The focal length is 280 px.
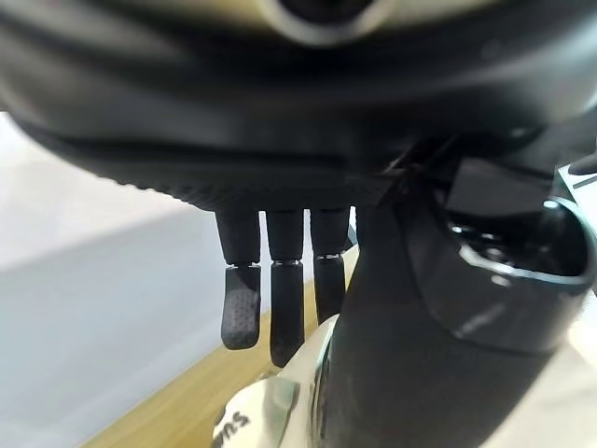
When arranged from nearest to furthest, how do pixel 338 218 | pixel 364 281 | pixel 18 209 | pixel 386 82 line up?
pixel 386 82 → pixel 364 281 → pixel 338 218 → pixel 18 209

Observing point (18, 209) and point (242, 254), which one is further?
point (18, 209)

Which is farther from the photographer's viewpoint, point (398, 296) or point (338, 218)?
point (338, 218)

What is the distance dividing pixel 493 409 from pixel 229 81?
82 mm

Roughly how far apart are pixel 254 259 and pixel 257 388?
57 mm

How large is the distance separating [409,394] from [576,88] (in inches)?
2.66

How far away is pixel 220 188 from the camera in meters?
0.07

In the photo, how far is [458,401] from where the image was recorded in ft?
0.20

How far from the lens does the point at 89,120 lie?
1.95 inches

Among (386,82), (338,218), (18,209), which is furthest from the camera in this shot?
(18,209)

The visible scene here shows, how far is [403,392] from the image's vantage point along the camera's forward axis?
6.6 cm

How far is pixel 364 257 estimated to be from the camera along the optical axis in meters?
0.07

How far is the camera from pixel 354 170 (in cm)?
6.1

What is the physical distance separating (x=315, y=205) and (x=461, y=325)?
4.9cm

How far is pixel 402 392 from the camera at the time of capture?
6.6 cm

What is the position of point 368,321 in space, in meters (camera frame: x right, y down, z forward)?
(0.014, 0.021, 0.069)

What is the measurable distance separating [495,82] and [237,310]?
0.385ft

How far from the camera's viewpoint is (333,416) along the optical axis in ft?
0.28

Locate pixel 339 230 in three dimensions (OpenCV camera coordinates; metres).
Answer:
(0.012, -0.002, 0.123)

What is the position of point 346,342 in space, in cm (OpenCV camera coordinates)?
(1.0, 2.9, 7.7)

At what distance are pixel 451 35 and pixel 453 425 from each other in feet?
0.25

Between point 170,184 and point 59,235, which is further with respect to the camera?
point 59,235

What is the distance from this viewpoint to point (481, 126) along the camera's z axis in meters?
0.05
